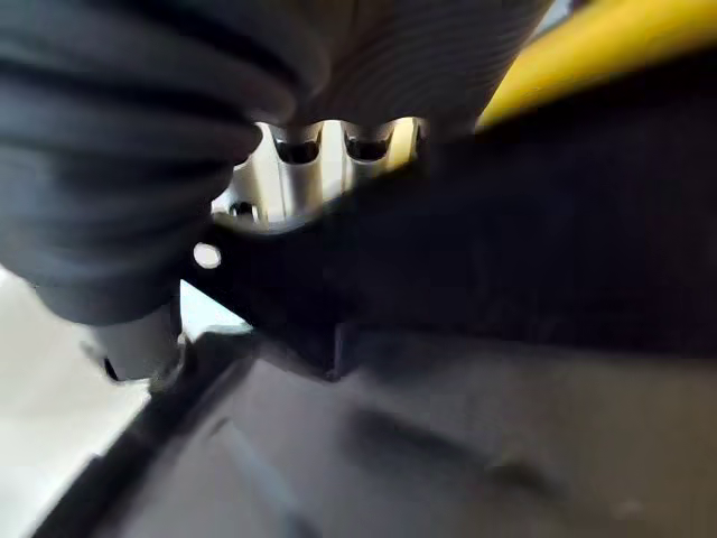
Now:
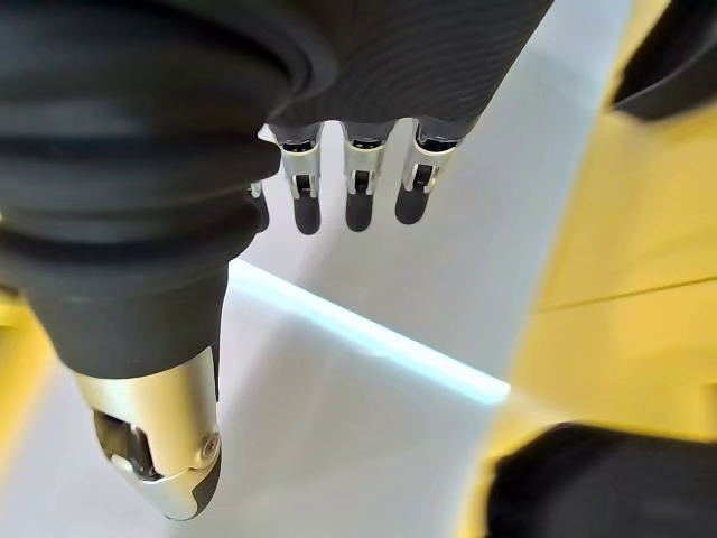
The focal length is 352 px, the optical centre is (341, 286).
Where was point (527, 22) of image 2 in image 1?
on the gripper
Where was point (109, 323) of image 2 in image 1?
on the gripper
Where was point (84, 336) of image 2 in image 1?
on the gripper
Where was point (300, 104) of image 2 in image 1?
on the gripper
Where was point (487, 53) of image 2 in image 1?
on the gripper
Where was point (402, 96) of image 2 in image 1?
on the gripper
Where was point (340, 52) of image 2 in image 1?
on the gripper
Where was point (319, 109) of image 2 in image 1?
on the gripper
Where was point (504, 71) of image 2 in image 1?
on the gripper
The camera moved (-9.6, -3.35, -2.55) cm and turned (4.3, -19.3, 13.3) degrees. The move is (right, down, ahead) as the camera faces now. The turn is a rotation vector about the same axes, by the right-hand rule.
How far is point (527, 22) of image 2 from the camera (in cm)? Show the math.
Same point in image 1: it moves with the camera, so can't triangulate
Depth ~ 6.8 cm
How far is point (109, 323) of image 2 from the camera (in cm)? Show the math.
Same point in image 1: it moves with the camera, so can't triangulate
Depth ~ 6.3 cm
